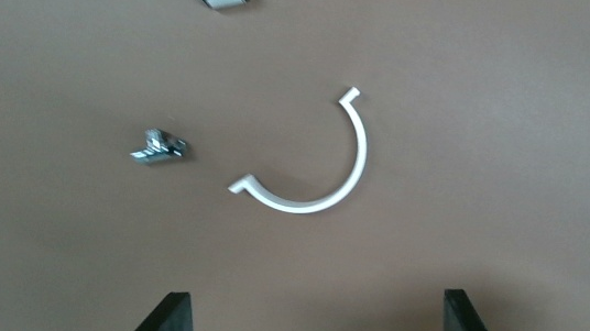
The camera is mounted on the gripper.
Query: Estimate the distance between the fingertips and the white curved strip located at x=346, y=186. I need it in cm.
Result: 35.5 centimetres
